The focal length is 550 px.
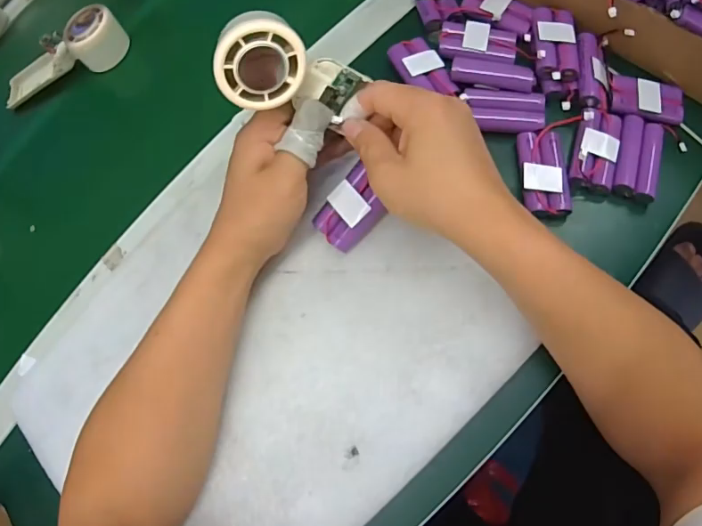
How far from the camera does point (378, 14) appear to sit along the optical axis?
47.0cm

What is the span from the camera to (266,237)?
357 millimetres

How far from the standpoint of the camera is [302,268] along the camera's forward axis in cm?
40.8

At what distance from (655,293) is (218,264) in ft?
2.133

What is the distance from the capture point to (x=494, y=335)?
371 millimetres

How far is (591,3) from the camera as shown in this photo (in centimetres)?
37.2

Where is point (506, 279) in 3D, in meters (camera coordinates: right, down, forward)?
(0.092, 0.010, 0.314)

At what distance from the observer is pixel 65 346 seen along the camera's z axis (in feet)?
1.386

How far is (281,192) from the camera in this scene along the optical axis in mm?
348

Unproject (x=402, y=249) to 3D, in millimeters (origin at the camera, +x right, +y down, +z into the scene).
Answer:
(38, -10, 397)

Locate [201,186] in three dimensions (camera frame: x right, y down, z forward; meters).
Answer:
(-0.127, -0.065, 0.453)

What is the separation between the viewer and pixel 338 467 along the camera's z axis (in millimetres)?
363

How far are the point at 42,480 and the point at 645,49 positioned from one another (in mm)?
627

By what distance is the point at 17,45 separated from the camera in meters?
0.568

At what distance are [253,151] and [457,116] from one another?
0.133 meters
